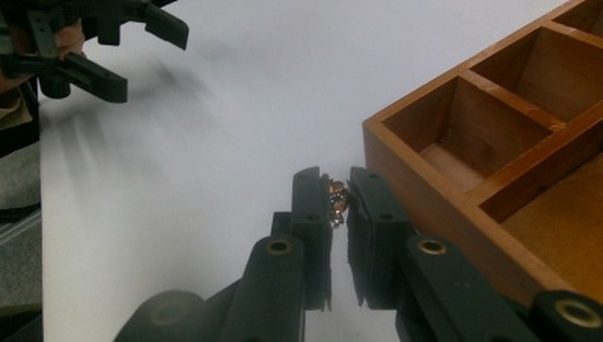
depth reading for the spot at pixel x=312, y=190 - 90 millimetres
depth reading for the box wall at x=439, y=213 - 148 millimetres
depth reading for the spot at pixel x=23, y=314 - 430 millimetres
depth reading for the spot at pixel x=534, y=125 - 151 millimetres
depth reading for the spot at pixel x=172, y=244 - 213 millimetres
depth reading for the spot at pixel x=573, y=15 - 200 millimetres
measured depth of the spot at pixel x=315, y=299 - 81 millimetres
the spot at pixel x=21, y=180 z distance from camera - 1396 millimetres
